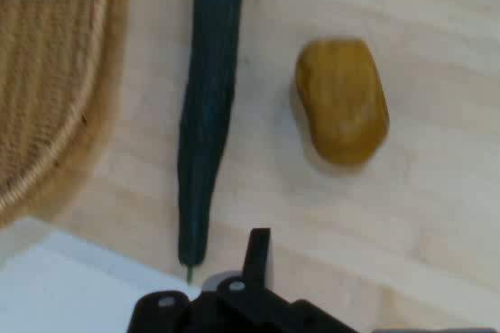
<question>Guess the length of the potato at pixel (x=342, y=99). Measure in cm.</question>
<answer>9.0 centimeters</answer>
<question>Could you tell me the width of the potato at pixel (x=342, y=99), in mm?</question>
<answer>53 millimeters</answer>
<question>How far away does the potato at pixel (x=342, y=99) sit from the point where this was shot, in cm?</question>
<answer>35.5 centimeters</answer>
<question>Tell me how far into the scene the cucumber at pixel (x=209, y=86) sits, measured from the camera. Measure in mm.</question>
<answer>383 millimeters</answer>
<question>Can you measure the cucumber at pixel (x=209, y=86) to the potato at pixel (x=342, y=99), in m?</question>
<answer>0.095 meters</answer>
